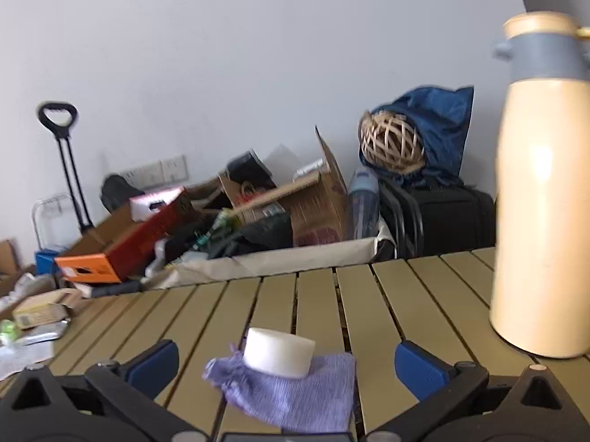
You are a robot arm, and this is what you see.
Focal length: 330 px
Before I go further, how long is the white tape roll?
59 mm

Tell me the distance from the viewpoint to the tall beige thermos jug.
187 mm

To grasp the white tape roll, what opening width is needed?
37 mm

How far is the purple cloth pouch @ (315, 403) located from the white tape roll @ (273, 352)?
56 mm

